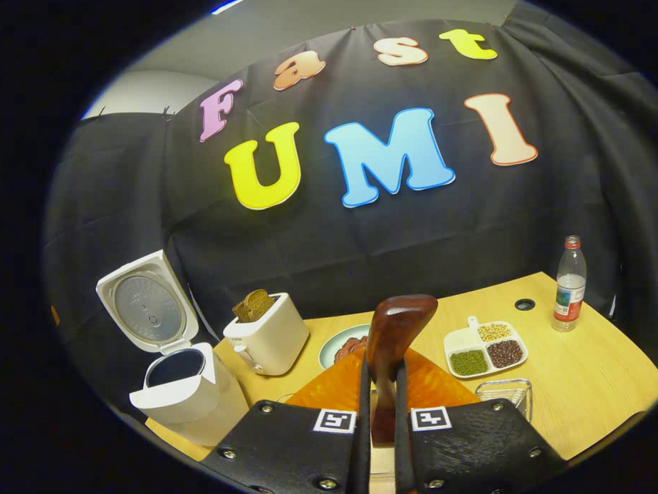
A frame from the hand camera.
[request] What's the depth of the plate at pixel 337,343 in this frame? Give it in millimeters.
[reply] The estimated depth of the plate at pixel 337,343 from the camera is 548 millimeters.
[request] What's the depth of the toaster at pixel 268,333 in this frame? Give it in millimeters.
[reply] The estimated depth of the toaster at pixel 268,333 from the camera is 492 millimeters.
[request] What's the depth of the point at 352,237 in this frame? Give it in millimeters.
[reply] The estimated depth of the point at 352,237 from the camera is 701 millimeters.
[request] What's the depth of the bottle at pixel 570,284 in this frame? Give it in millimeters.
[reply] The estimated depth of the bottle at pixel 570,284 from the camera is 231 millimeters.
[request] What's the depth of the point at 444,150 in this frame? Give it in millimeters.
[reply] The estimated depth of the point at 444,150 from the camera is 556 millimeters.
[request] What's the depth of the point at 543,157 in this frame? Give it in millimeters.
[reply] The estimated depth of the point at 543,157 from the camera is 431 millimeters.
